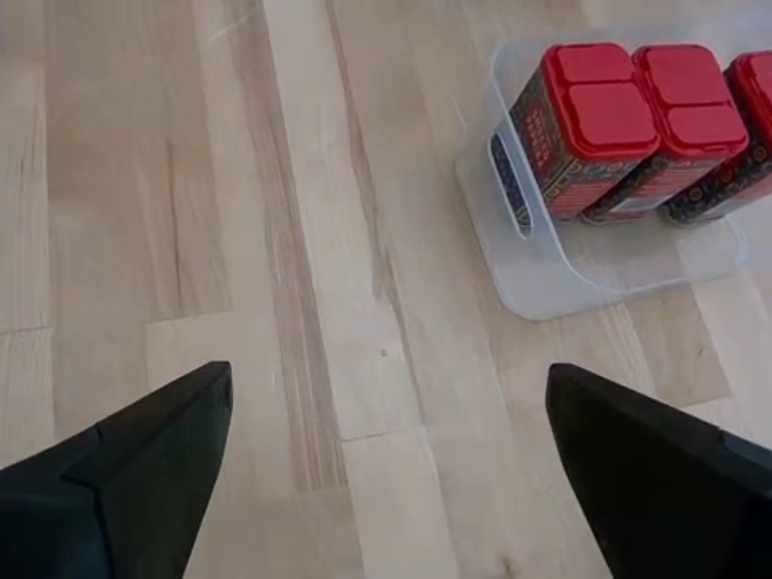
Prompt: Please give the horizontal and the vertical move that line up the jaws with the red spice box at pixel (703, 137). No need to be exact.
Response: right by 165 millimetres; up by 37 millimetres

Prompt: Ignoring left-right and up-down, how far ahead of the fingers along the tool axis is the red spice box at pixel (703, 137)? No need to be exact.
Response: 163 millimetres

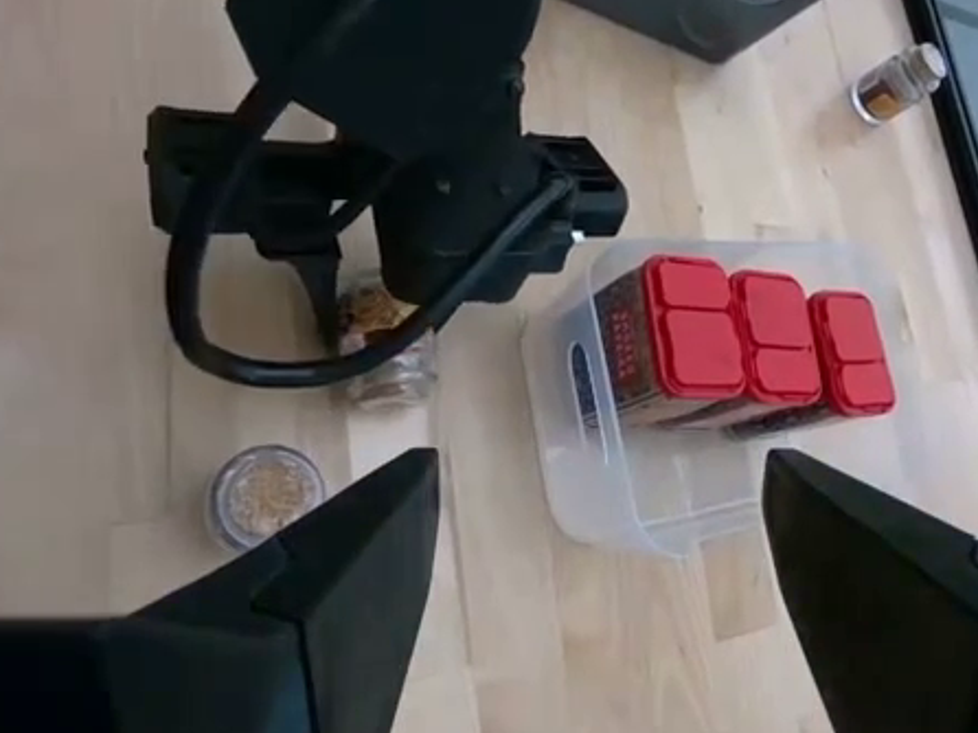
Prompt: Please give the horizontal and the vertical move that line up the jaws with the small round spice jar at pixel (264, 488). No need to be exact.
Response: left by 104 millimetres; down by 77 millimetres

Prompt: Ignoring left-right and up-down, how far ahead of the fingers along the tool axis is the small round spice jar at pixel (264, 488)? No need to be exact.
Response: 119 millimetres

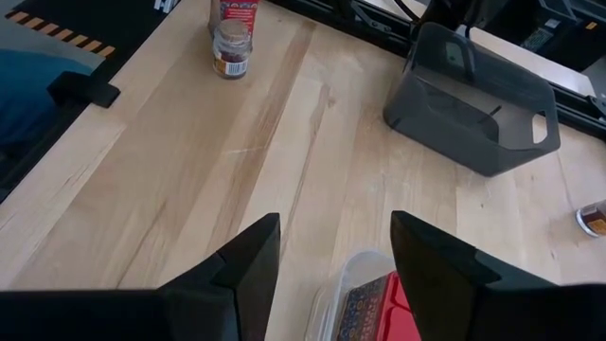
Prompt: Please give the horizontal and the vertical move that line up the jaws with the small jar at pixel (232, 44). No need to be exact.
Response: left by 87 millimetres; up by 68 millimetres

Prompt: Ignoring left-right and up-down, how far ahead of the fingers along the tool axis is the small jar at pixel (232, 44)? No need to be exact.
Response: 260 millimetres

